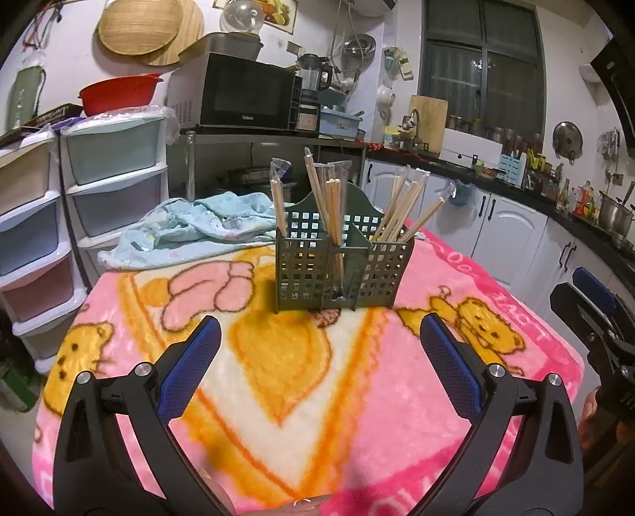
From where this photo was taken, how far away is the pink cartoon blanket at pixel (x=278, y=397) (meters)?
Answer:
0.203 m.
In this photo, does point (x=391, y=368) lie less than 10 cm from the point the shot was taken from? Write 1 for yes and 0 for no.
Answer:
0
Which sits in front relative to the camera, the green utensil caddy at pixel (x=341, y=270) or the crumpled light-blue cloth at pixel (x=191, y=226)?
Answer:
The green utensil caddy.
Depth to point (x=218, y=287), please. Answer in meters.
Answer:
0.342 m.
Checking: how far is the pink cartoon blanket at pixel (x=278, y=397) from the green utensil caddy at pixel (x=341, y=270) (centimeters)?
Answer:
17.2 cm.
